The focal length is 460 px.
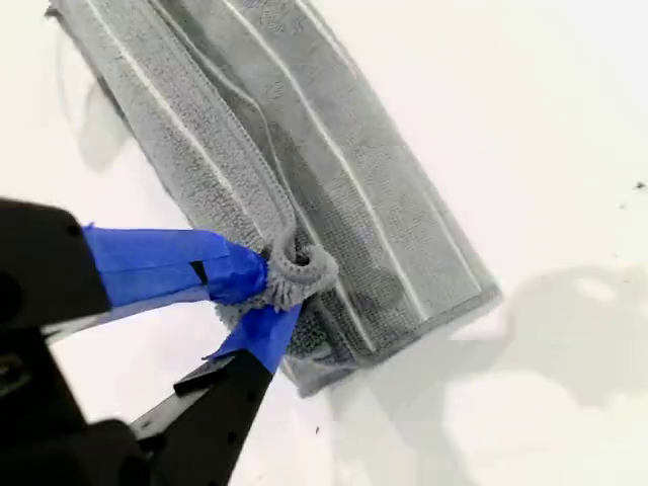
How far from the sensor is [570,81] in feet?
0.576

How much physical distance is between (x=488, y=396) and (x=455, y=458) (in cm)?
3.7

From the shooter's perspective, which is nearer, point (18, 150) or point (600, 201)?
point (600, 201)

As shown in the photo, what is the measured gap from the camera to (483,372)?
0.210m

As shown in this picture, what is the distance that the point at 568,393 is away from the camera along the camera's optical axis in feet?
0.636

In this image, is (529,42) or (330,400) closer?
(529,42)

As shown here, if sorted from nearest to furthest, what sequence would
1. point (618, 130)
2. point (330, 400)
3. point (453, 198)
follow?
1. point (618, 130)
2. point (453, 198)
3. point (330, 400)

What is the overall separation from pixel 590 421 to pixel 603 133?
0.118 meters

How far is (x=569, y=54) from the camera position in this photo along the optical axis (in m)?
0.174

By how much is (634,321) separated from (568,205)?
0.168 feet

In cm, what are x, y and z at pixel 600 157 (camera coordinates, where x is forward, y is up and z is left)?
(17.4, 3.2, -10.4)

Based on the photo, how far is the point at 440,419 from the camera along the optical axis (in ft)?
0.730

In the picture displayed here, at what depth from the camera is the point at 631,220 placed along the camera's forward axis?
17.3 centimetres

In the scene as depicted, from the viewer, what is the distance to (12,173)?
13.79 inches

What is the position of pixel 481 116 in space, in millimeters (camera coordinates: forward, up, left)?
(192, 53, -64)

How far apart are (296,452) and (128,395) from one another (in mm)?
120

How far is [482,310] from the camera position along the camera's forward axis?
20.2 centimetres
